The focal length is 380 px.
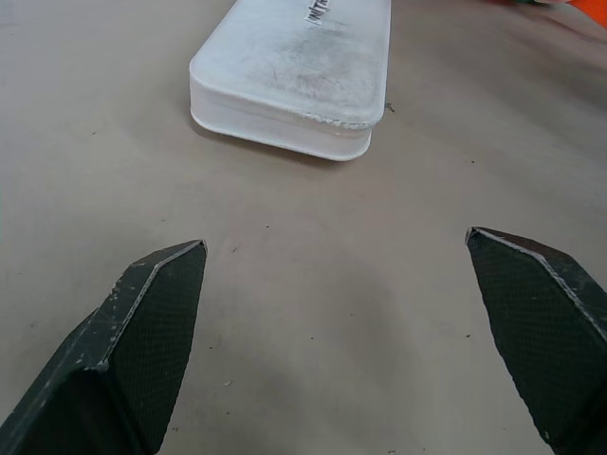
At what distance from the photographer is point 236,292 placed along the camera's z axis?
12.7 cm

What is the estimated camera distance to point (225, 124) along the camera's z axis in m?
0.159

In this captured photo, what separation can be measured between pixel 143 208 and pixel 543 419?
134 millimetres

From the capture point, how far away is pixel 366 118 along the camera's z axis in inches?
5.91

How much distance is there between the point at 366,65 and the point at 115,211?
0.126m

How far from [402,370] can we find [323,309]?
0.032 m

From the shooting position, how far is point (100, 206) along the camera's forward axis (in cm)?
13.7

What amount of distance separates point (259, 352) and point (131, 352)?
5.9 centimetres

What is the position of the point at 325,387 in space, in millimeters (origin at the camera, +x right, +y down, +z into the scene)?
(7, 48, 114)

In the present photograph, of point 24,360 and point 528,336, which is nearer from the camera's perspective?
point 528,336

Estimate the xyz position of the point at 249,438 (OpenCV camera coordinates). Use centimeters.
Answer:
(-1.5, 5.7, 10.1)

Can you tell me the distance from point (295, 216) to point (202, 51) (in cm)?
8.1

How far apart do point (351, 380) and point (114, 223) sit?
98mm

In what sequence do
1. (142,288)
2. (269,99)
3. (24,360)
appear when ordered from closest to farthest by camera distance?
(142,288) → (24,360) → (269,99)

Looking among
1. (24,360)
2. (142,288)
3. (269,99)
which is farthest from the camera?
(269,99)

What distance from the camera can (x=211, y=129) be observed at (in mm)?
162

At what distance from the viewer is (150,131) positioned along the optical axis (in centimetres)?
16.8

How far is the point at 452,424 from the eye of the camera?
0.110 metres

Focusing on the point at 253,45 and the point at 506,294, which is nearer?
the point at 506,294

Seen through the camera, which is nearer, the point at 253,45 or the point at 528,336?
the point at 528,336

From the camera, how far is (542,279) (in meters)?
0.070

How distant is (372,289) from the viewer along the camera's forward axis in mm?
136

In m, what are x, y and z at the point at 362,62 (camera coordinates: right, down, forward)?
(0.028, -0.078, 0.174)
